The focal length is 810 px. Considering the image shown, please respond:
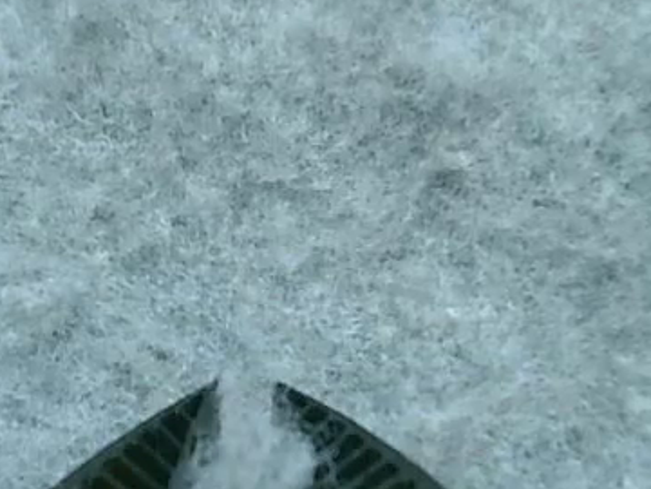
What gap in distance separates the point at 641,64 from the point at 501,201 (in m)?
0.032

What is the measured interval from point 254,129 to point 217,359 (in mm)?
39

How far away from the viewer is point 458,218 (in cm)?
13.7

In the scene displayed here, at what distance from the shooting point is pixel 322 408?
12.0cm

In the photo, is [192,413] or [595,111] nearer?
[192,413]

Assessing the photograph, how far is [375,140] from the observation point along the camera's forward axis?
0.456ft

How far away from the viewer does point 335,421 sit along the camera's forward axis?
0.118 metres

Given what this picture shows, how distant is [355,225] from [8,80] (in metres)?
0.066

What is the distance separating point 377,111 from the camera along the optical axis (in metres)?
0.140

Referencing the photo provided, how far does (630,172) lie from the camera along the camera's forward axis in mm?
139

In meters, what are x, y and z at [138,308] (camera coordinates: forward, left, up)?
(0.135, 0.031, -0.011)

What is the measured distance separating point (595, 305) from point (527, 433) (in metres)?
0.023

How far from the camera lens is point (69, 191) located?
0.138 metres

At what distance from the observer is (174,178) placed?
0.138 meters

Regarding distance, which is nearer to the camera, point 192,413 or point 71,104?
point 192,413

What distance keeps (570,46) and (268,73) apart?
5.0 cm

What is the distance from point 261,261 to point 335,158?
2.1 centimetres

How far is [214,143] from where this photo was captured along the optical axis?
5.47 inches

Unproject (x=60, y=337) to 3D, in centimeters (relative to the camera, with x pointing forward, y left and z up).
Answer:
(13.4, 4.5, -1.6)

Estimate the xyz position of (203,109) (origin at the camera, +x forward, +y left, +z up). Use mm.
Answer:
(140, 21, 23)
